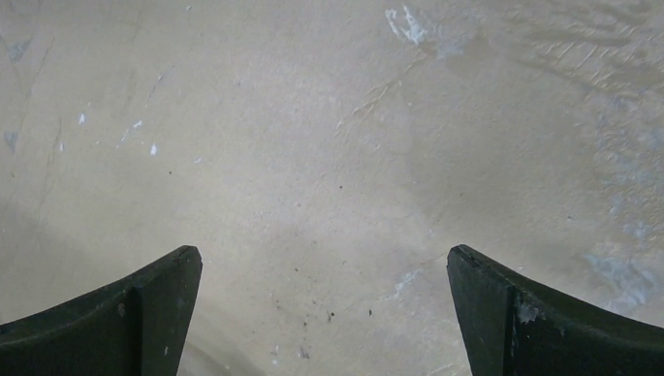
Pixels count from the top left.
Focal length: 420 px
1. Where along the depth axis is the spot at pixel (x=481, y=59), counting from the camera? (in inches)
That's 8.1in.
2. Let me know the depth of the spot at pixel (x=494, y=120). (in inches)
The depth is 8.1in.
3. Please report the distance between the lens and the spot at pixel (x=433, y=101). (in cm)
I'd say 21.5cm.
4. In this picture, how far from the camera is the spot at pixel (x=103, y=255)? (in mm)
Approximately 308mm.
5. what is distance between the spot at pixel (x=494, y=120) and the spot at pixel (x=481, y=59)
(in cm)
My estimate is 3.0cm.
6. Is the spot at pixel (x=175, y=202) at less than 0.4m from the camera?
yes
